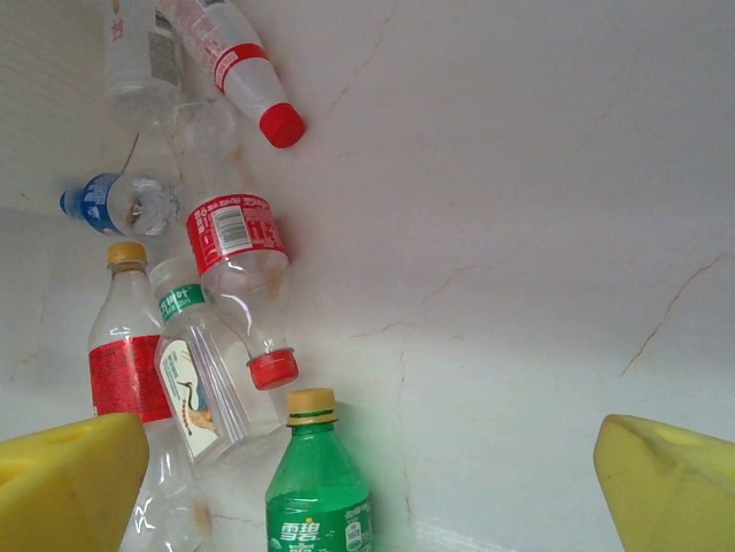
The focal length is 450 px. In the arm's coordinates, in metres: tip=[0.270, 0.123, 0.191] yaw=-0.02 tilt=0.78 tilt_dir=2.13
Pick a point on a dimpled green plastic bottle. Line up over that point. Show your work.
Dimpled green plastic bottle: pixel (317, 497)
Where the gripper would land: (526, 384)
Gap right in the image ~ -0.104 m
Gap up in the image ~ -0.061 m
Image right, in the arm's axes = (cos(yaw), sin(yaw)) = (cos(-0.02), sin(-0.02)) = (1.000, -0.020)
Image up, in the arm's axes = (-sin(yaw), cos(yaw)) = (0.020, 1.000)
Move = gap right * image right + gap up * image up = -0.104 * (1.000, -0.020) + (-0.061) * (0.020, 1.000) = (-0.105, -0.059) m
Target = tip + move = (0.270, 0.123) + (-0.105, -0.059) = (0.165, 0.064) m
Length of the move = sqrt((-0.105)**2 + (-0.059)**2) = 0.120 m
Lined up before moving (within 0.02 m)? 0.120 >= 0.02, so no
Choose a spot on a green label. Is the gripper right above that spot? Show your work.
Green label: pixel (342, 529)
Where the gripper would land: (526, 384)
Gap right in the image ~ -0.091 m
Gap up in the image ~ -0.077 m
Image right, in the arm's axes = (cos(yaw), sin(yaw)) = (cos(-0.02), sin(-0.02)) = (1.000, -0.020)
Image up, in the arm's axes = (-sin(yaw), cos(yaw)) = (0.020, 1.000)
Move = gap right * image right + gap up * image up = -0.091 * (1.000, -0.020) + (-0.077) * (0.020, 1.000) = (-0.093, -0.075) m
Target = tip + move = (0.270, 0.123) + (-0.093, -0.075) = (0.177, 0.048) m
Length of the move = sqrt((-0.093)**2 + (-0.075)**2) = 0.119 m
Lined up (within 0.02 m)? 0.119 >= 0.02, so no
